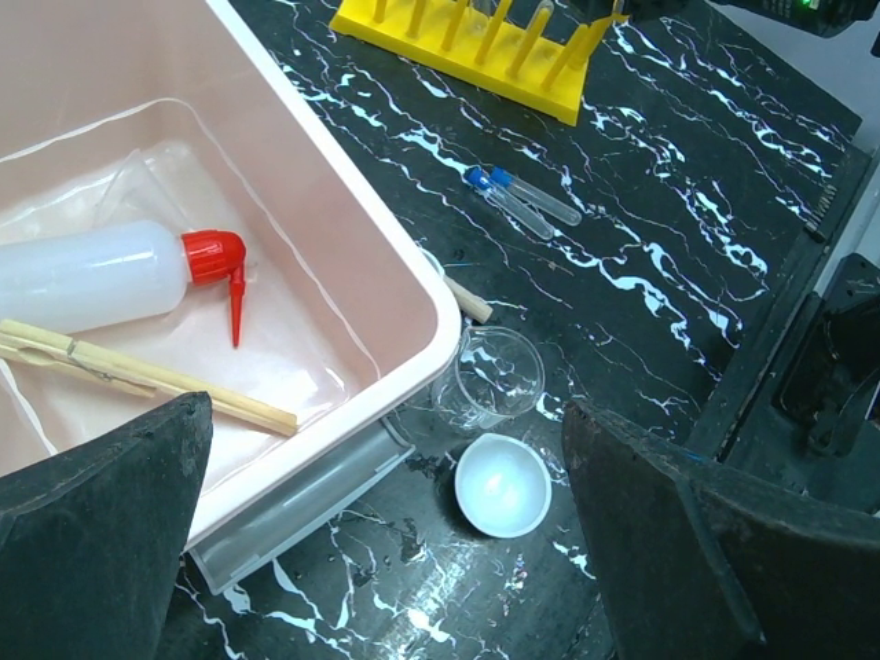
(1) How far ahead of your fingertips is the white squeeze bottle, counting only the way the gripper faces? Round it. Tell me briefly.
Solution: About 0.16 m along the axis.
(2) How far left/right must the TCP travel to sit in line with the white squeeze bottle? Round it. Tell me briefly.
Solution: Something like 0.18 m left.
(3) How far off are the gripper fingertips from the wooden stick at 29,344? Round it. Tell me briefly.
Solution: Close to 0.26 m.
